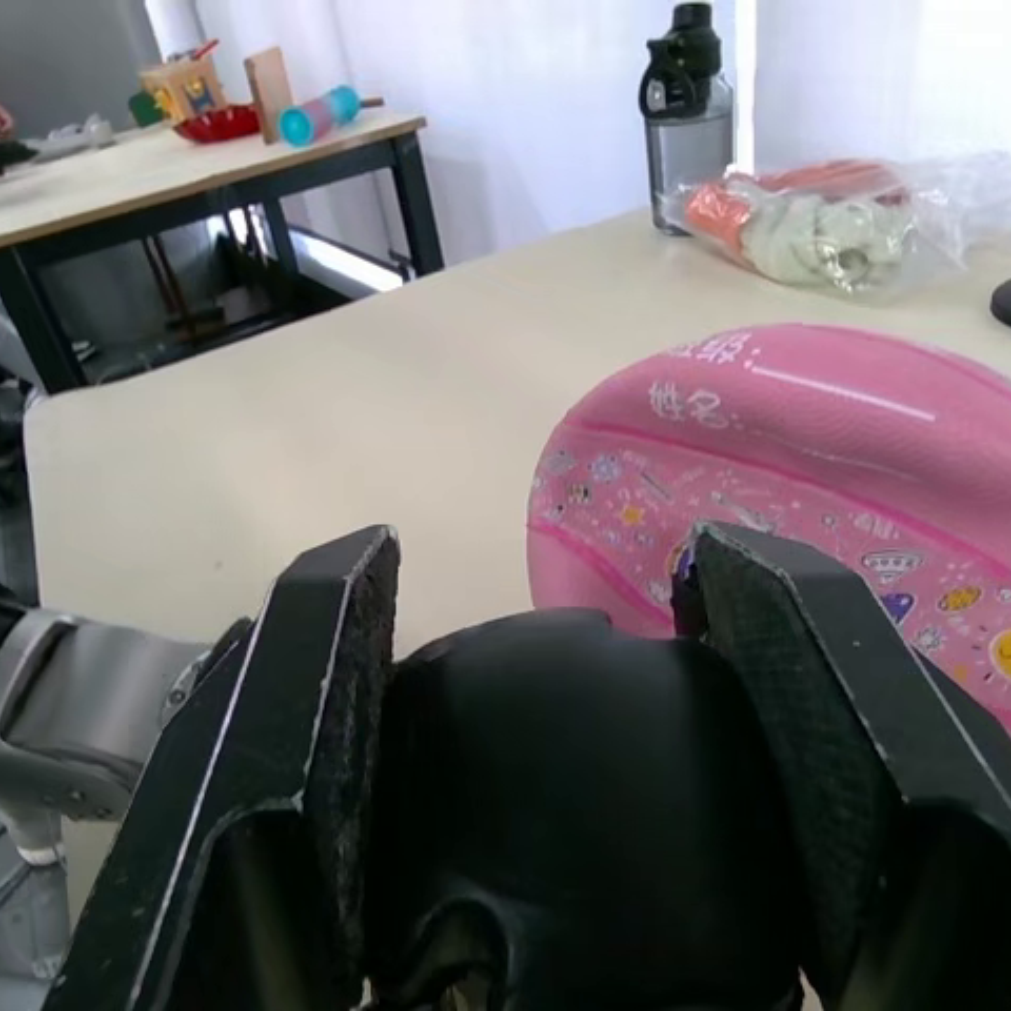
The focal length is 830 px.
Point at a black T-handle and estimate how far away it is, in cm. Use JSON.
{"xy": [540, 790], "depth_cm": 6.7}
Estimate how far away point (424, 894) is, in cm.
6.5
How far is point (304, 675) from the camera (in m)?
0.064
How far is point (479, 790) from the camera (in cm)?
6.8
